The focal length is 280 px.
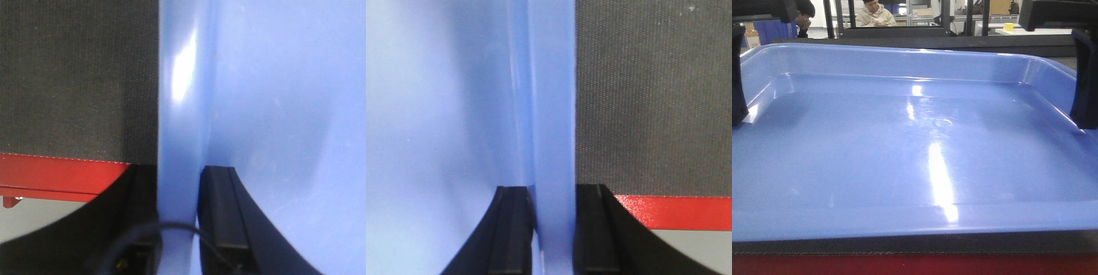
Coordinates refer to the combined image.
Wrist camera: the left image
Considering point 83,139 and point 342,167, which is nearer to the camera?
point 342,167

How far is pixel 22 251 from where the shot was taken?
0.189 ft

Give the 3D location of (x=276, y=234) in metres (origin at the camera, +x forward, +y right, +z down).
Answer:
(0.074, 0.026, 0.028)

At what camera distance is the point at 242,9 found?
0.11 meters

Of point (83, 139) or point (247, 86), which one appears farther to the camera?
point (83, 139)

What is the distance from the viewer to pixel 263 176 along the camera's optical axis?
0.13m

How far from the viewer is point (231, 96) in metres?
0.12

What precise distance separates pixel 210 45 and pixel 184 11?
1.53 inches

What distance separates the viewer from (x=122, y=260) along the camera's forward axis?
7.0cm

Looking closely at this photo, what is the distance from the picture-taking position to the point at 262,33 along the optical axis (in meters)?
0.11

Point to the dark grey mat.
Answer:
(73, 74)

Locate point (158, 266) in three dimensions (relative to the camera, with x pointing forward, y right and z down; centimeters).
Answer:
(8.8, -0.6, 4.3)

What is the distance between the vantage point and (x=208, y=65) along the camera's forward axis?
0.12 m

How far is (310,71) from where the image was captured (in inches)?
4.52

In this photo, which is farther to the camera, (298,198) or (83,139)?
(83,139)

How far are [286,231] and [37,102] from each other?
0.551 ft
